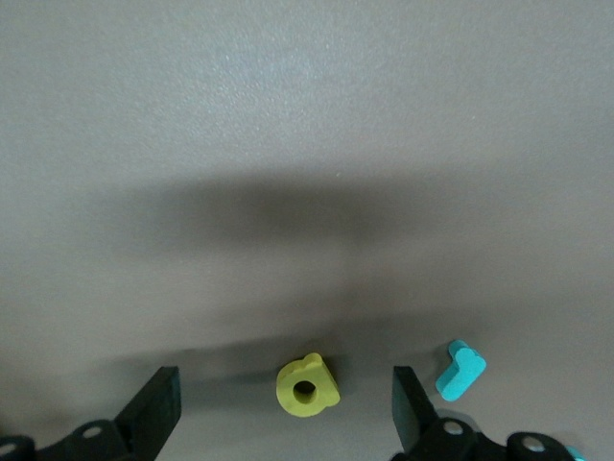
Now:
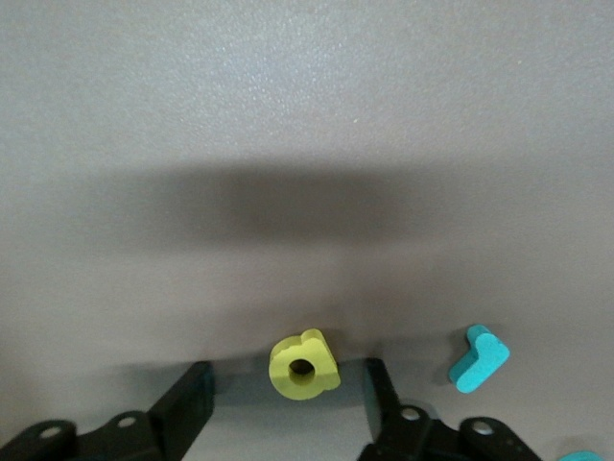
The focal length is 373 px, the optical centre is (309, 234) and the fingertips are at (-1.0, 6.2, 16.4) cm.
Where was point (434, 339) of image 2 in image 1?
[420, 353]
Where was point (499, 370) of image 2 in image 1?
[477, 380]
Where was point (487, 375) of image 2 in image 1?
[468, 384]
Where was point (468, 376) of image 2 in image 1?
[452, 386]
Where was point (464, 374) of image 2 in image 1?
[448, 384]
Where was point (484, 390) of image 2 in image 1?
[465, 398]
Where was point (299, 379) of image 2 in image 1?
[303, 398]
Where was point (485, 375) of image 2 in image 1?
[466, 384]
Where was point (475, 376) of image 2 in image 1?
[457, 386]
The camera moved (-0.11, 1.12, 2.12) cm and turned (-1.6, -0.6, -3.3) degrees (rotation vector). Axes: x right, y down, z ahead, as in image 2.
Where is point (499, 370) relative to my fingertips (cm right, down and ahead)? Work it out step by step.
In image 1: (477, 380)
Lens distortion: small
Without the rotation = (477, 380) rotated by (1.6, 0.6, 3.3) degrees = (472, 378)
Shift in x = 472 − 499 = -27 px
Pixels from centre = 472 − 309 = 163 px
Depth = (focal length × move right − pixels from centre × move ahead) ÷ shift = (373 × (-0.11) − 163 × 2.12) ÷ (-27) = (-41.03 − 345.56) ÷ (-27) = -386.59 ÷ (-27) = 14.3 cm
Right of the camera = (x − centre x) × depth ÷ focal length = (499 − 309) × 14.3 ÷ 373 = 7.3 cm
Down from the camera = (y − centre y) × depth ÷ focal length = (370 − 234) × 14.3 ÷ 373 = 5.2 cm
From the fingertips = (right, down, depth) − fingertips = (7.3, 5.2, 14.3) − (-1.0, 6.2, 16.4) = (8.3, -1.0, -2.1) cm
Would the fingertips close on that exact spot? no
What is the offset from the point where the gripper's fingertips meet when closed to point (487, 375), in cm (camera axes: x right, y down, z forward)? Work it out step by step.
In image 1: (468, 384)
Lens distortion: small
Without the rotation = (468, 384) rotated by (1.6, 0.6, 3.3) degrees = (462, 382)
Shift in x = 462 − 487 = -25 px
Pixels from centre = 462 − 309 = 153 px
Depth = (focal length × move right − pixels from centre × move ahead) ÷ shift = (373 × (-0.11) − 153 × 2.12) ÷ (-25) = (-41.03 − 324.36) ÷ (-25) = -365.39 ÷ (-25) = 14.6 cm
Right of the camera = (x − centre x) × depth ÷ focal length = (487 − 309) × 14.6 ÷ 373 = 7.0 cm
Down from the camera = (y − centre y) × depth ÷ focal length = (375 − 234) × 14.6 ÷ 373 = 5.5 cm
From the fingertips = (right, down, depth) − fingertips = (7.0, 5.5, 14.6) − (-1.0, 6.2, 16.4) = (8.0, -0.7, -1.8) cm
Would the fingertips close on that exact spot? no
